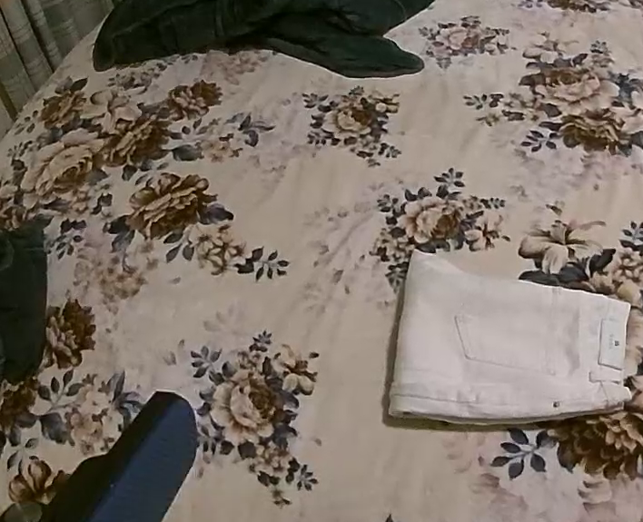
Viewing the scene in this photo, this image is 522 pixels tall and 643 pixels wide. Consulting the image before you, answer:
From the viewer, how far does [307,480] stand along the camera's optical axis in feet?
2.26

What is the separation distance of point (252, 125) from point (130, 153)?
0.27 m

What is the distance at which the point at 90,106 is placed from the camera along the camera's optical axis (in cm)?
125.1

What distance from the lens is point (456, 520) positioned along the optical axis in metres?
0.63

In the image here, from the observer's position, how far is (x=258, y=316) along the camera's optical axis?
0.84m

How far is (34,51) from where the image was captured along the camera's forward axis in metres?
1.46

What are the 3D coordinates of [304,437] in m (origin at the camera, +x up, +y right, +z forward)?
(-0.236, -0.028, 0.722)

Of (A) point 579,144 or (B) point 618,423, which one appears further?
(A) point 579,144

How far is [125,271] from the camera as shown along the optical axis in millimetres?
939

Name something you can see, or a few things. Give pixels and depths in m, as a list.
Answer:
- bed (252, 199): 0.991 m
- white pants (506, 353): 0.703 m

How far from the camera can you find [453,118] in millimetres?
1047

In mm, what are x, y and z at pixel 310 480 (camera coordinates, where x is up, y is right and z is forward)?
(-286, -22, 689)

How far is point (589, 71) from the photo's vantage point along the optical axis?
3.576 ft

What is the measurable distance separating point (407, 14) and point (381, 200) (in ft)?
2.11

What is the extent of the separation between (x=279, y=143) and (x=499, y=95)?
0.46 meters

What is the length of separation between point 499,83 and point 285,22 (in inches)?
20.37

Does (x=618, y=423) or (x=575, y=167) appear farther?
(x=575, y=167)

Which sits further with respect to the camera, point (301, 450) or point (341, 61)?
point (341, 61)
